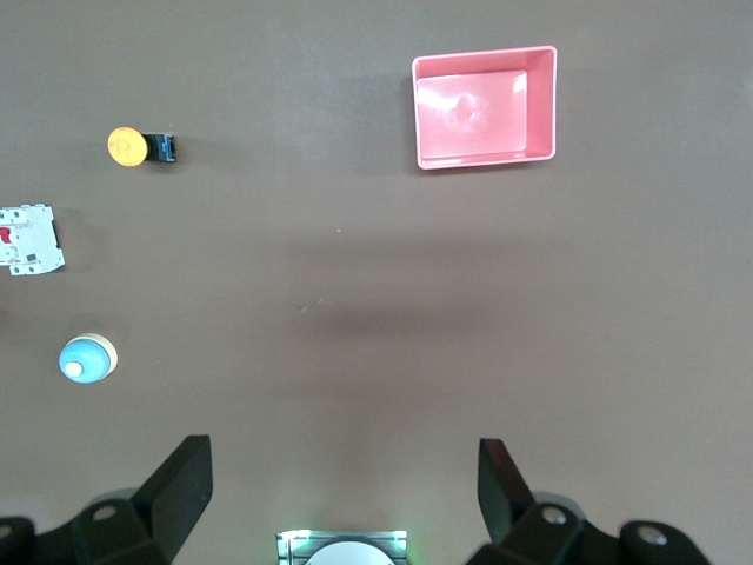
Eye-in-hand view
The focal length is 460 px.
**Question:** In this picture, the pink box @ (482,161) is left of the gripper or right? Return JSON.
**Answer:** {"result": "right"}

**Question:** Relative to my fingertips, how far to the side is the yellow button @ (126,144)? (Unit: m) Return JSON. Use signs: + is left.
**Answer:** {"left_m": 0.244}

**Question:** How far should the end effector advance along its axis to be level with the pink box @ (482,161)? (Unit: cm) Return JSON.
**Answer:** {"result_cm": 37.1}

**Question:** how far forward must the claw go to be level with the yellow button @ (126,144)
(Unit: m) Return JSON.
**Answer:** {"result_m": 0.321}

